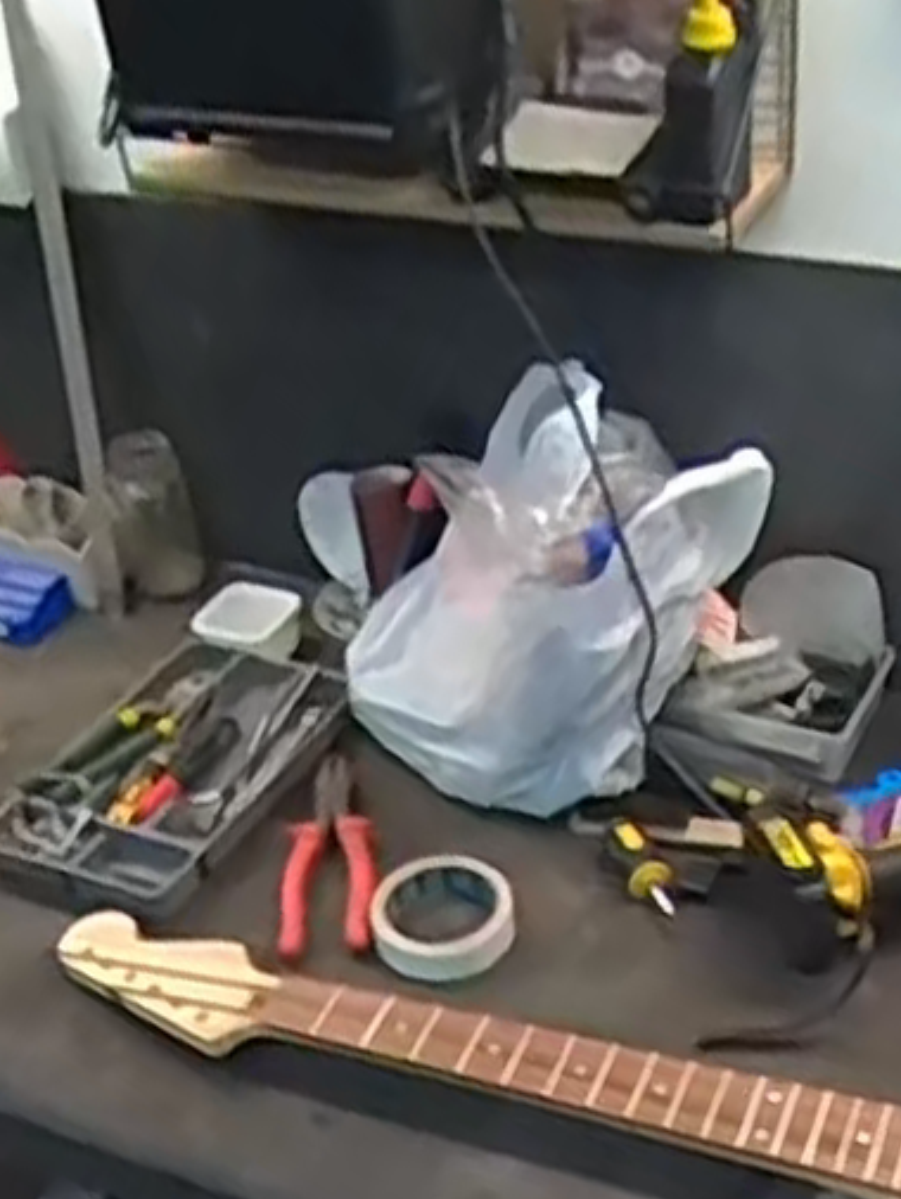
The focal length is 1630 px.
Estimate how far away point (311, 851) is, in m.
1.13
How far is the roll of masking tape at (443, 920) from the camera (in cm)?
109.1
